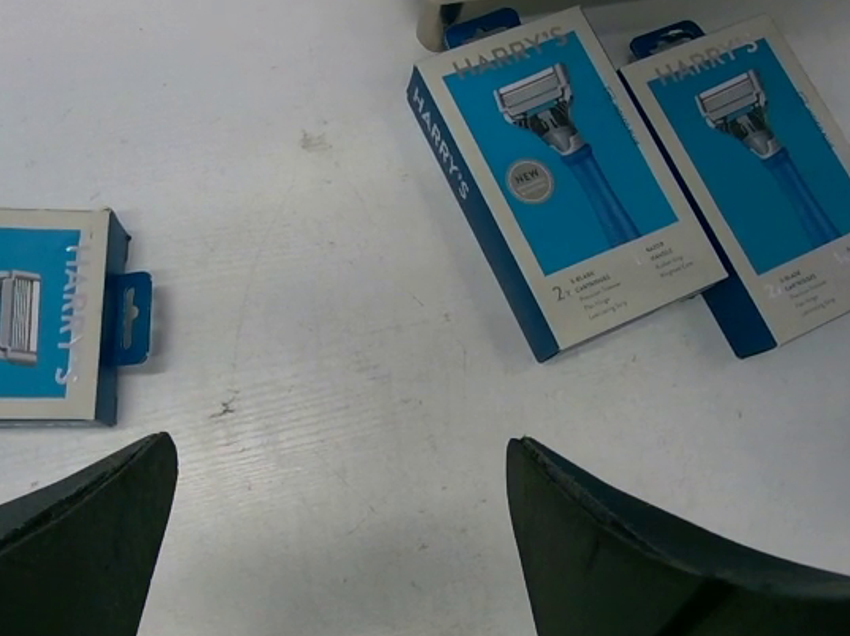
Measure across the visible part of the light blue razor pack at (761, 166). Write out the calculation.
Actual size: about 19.1 cm
Edge pixels: (712, 33), (820, 325)
Size in pixels = sqrt((820 - 712)^2 + (325 - 33)^2) = 311 px
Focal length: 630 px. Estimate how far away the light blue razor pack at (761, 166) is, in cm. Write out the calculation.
Depth = focal length * actual size / size in pixels = 630 * 19.1 / 311 = 38.7 cm
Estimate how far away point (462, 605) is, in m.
0.336
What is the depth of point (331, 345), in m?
0.358
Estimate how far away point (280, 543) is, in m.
0.335
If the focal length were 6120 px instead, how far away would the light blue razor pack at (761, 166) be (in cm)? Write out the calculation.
Depth = focal length * actual size / size in pixels = 6120 * 19.1 / 311 = 375.9 cm
